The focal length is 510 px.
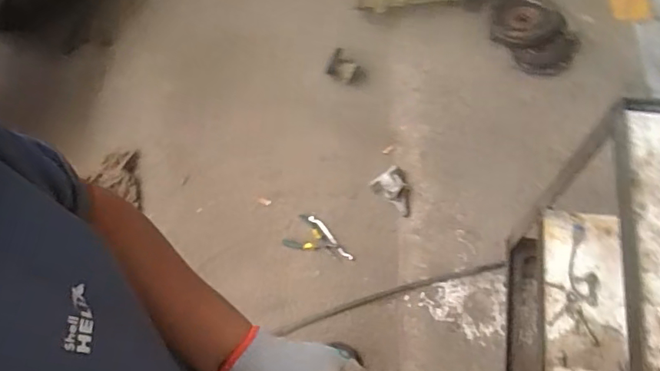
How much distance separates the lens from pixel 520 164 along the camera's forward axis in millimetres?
1545

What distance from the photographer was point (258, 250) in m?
1.611

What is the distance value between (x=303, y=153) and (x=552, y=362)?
103.5 centimetres

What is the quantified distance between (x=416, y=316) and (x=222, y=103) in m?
1.049

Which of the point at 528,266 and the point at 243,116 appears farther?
the point at 243,116

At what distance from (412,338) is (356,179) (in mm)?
514

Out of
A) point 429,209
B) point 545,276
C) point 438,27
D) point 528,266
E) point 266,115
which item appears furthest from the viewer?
point 266,115

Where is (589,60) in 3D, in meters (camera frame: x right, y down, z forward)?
(0.853, -0.413, 1.591)

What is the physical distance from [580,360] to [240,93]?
1460 millimetres

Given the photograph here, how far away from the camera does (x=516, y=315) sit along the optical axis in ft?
4.490

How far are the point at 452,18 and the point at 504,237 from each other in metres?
0.761

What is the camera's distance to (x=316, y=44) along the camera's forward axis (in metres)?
1.918

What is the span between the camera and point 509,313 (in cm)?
137.6

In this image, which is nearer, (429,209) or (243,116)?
(429,209)

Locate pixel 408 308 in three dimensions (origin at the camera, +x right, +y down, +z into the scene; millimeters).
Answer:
(227, 352, 1446)

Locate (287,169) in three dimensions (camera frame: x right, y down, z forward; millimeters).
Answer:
(-133, -53, 1714)

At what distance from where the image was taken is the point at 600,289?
0.995 meters

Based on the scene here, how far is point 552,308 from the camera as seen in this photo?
1.004m

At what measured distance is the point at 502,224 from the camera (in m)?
1.459

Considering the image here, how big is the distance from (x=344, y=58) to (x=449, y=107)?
40.1 centimetres

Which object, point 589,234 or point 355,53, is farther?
point 355,53

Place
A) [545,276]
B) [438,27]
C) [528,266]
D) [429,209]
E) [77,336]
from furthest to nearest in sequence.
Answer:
[438,27], [429,209], [528,266], [545,276], [77,336]

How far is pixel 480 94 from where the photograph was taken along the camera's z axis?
5.395 feet
